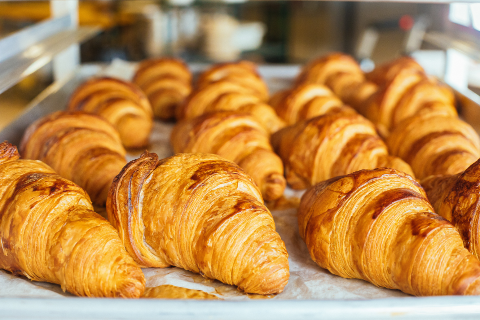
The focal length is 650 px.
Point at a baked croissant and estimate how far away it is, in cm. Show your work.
Position in the image: (198, 221)
Endpoints: (114, 180), (287, 264)
Span in pixels = sqrt((287 - 114)^2 + (264 - 180)^2) = 192 px
Physical span ≈ 12.0 cm
Distance from the camera = focal length * physical span / span in pixels = 650 * 12.0 / 192 = 40.6 cm
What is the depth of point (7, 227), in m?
0.39
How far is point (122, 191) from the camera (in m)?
0.41
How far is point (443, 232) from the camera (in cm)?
38.3
